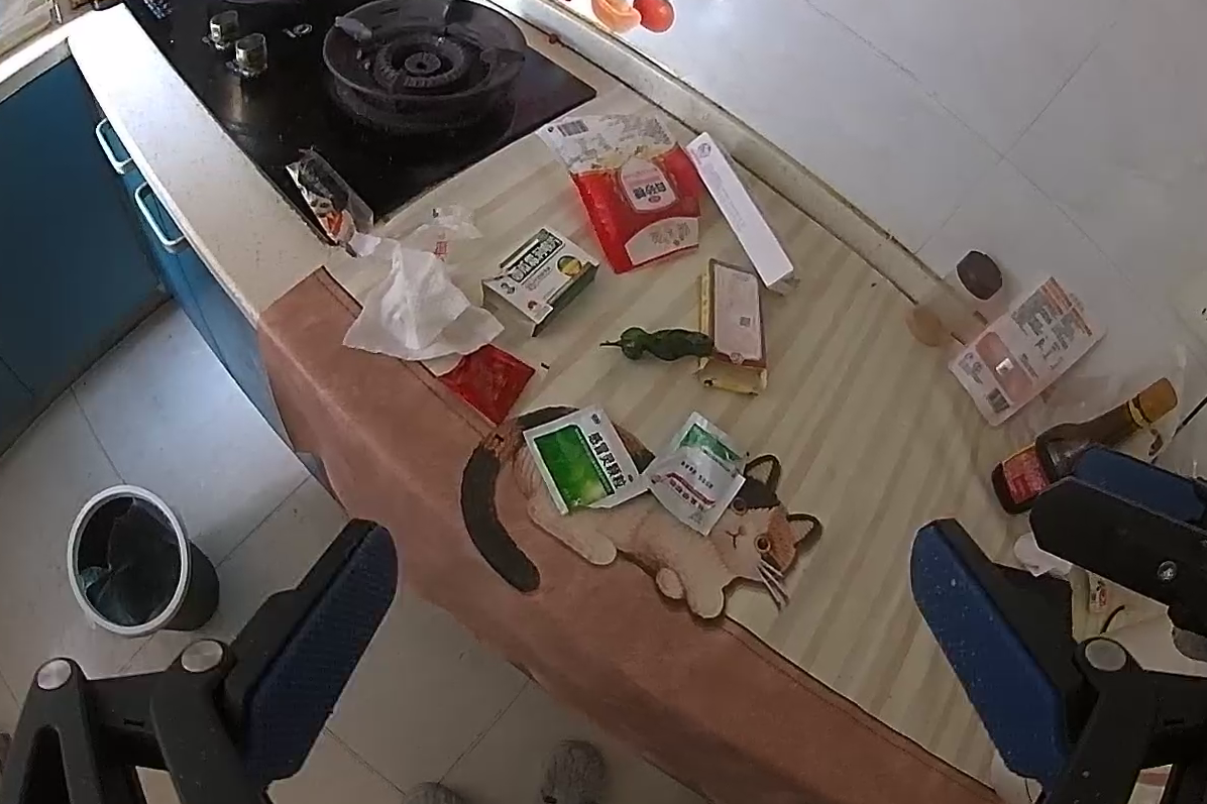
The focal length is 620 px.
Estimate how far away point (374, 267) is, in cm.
48.8
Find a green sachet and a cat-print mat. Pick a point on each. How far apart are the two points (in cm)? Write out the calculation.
Green sachet: at (583, 460), depth: about 44.8 cm
Cat-print mat: at (730, 542), depth: about 45.9 cm
Difference across the image: about 13.1 cm
Depth difference = 45.9 - 44.8 = 1.1 cm
Total distance = sqrt(difference across the image^2 + depth difference^2) = sqrt(13.1^2 + 1.1^2) = 13.1 cm
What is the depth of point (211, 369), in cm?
109.8
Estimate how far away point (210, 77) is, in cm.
56.3
